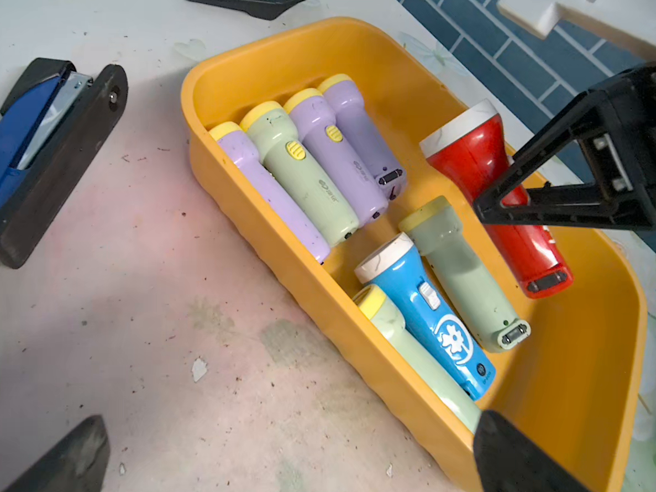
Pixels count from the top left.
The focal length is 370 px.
From the fingertips, the distance to the blue-and-black stapler at (61,110) comes to 0.257m.
The horizontal offset in the image from the tool tip to the yellow storage box at (566,385) is 0.209m right.
